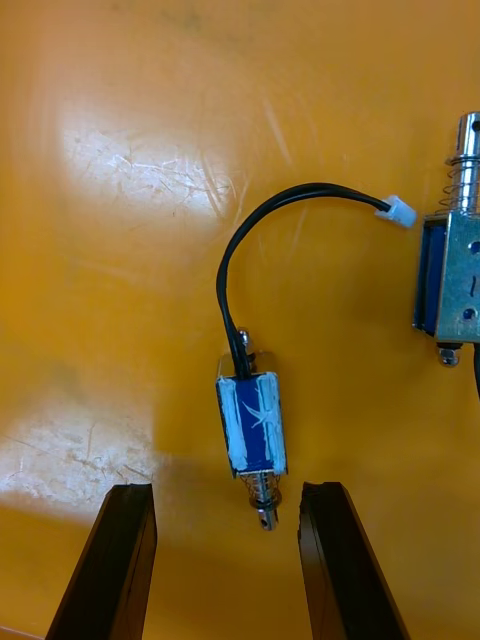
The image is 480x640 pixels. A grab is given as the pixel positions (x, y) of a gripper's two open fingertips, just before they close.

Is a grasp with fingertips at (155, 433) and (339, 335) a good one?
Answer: Yes

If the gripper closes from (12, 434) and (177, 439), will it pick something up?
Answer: No

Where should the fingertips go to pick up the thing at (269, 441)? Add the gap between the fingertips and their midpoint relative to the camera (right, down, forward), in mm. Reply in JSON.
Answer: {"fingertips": [[187, 425], [325, 407]], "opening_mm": 39, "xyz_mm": [7, 30, 109]}

